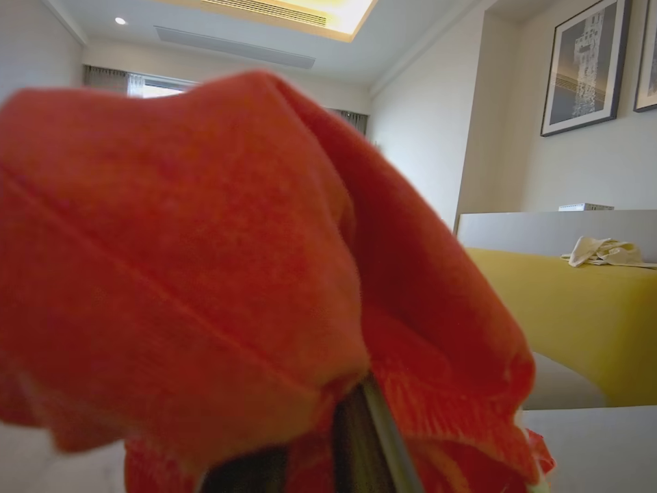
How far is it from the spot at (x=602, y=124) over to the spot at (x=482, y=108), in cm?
73.0 cm.
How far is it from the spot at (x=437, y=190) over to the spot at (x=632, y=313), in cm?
166.1 cm.
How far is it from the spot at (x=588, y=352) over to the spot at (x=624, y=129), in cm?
118.8 cm.
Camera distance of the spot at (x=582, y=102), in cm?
175.9 cm.
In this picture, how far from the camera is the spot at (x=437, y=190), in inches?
96.7 in.
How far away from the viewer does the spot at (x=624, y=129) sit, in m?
1.562 m.
